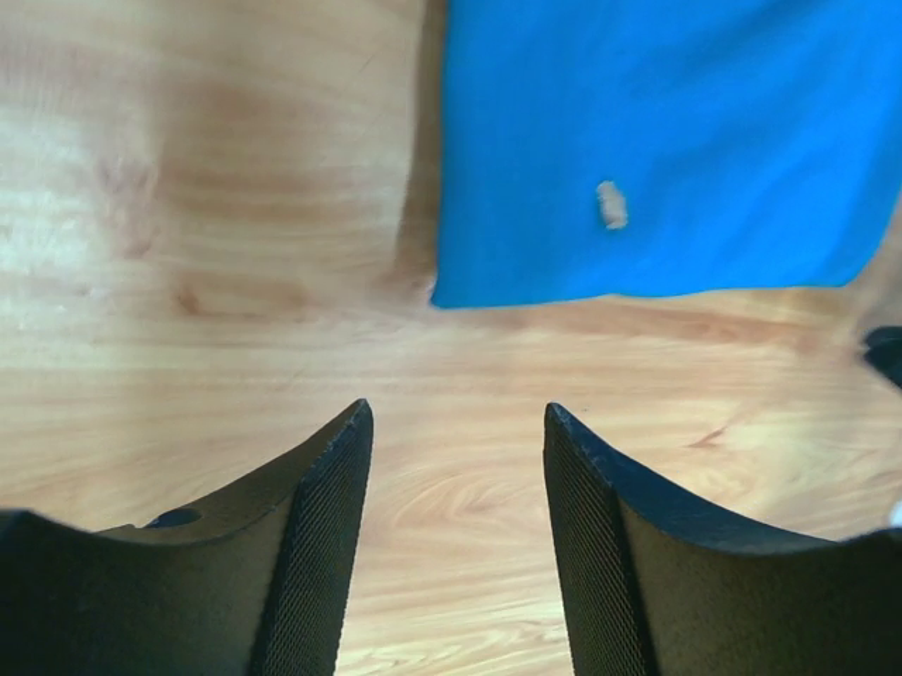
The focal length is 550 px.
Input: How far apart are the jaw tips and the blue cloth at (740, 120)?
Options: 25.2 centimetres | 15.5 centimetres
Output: 15.5 centimetres
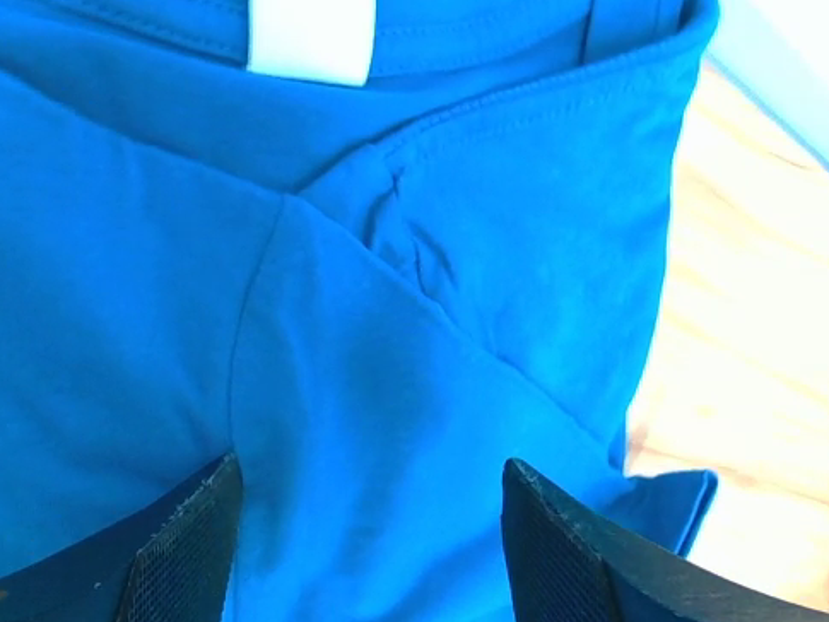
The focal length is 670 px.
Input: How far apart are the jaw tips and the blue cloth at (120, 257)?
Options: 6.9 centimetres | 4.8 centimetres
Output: 6.9 centimetres
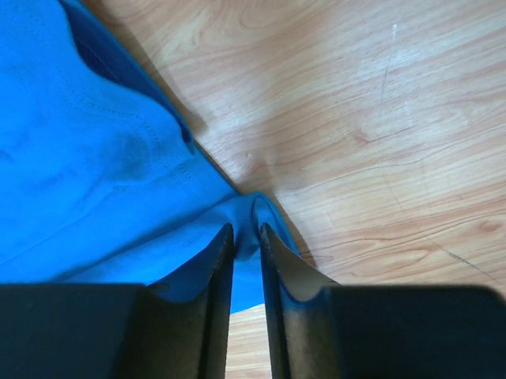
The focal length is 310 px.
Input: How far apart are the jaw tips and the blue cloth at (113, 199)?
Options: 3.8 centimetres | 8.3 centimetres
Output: 8.3 centimetres
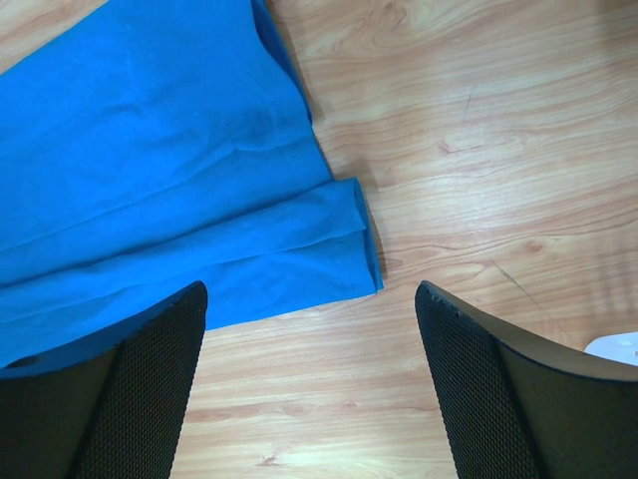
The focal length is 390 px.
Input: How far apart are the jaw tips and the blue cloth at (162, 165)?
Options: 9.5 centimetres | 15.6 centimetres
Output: 15.6 centimetres
